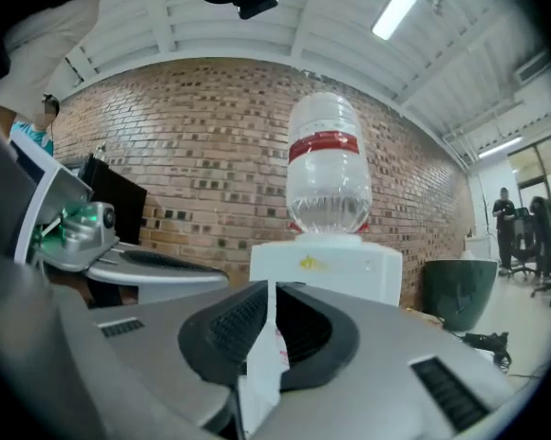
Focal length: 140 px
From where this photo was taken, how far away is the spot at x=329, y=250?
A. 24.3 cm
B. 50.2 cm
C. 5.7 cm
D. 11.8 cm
A.
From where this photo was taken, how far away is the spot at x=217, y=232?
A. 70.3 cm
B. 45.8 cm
A.
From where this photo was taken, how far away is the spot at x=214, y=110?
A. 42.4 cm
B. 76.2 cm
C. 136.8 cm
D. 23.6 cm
B.
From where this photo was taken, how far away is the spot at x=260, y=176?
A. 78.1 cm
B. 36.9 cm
A.
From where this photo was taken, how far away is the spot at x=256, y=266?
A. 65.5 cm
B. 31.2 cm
B.
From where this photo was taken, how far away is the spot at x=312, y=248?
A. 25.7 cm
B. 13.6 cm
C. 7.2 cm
A.
